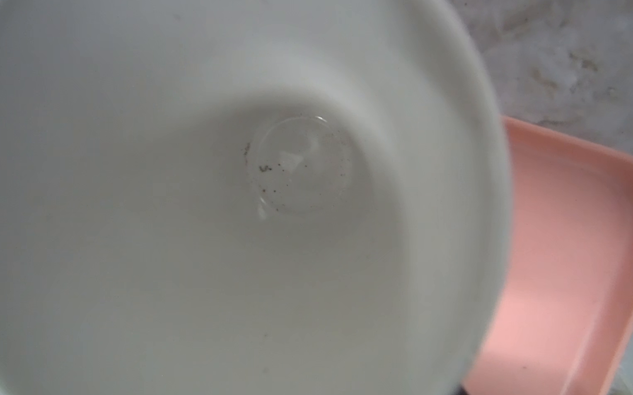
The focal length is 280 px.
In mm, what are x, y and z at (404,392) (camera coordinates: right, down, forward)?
(19, 39, 61)

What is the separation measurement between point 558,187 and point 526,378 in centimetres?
9.8

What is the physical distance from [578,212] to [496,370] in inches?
3.52

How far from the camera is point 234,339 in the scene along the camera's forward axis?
0.084m

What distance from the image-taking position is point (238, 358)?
8.0 cm

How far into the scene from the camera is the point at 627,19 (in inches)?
4.70

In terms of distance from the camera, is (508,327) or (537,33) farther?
(508,327)

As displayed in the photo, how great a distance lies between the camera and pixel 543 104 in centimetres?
12.9

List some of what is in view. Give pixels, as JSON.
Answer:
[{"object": "cream-lined mug", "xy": [217, 188]}]

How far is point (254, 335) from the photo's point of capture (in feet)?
0.284

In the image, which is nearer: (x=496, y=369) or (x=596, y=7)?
(x=596, y=7)

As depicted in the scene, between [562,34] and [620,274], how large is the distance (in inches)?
4.59

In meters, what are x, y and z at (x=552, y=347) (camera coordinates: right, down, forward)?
(0.127, 0.075, 0.148)

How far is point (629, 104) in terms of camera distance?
0.126m

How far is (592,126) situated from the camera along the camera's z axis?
129 millimetres

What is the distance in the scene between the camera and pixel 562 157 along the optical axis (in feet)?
0.421

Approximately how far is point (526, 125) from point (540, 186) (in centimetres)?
3.2

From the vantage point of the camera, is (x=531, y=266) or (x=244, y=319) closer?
(x=244, y=319)
